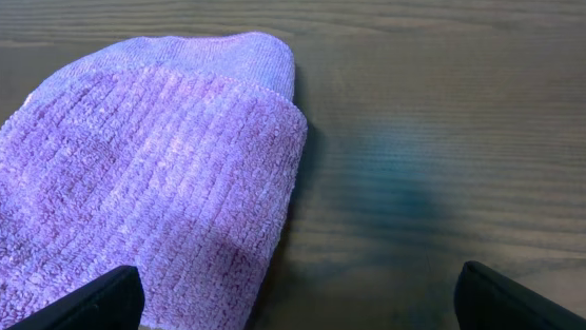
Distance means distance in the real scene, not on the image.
what is distance between the spot at pixel column 458, row 141 and the spot at pixel column 308, row 252 around 11.8 cm
Tell me if the spot at pixel column 176, row 71 is farther away than the spot at pixel column 22, row 19. (Y/N) N
Give the depth of the spot at pixel column 308, row 252 relative to the camera. around 18.8 cm
Which one is less deep in the scene, the spot at pixel column 231, row 191 or the spot at pixel column 410, row 107? the spot at pixel column 231, row 191
How much larger is the depth of the spot at pixel column 458, row 141 than that of the spot at pixel column 453, row 269? around 3.9 cm
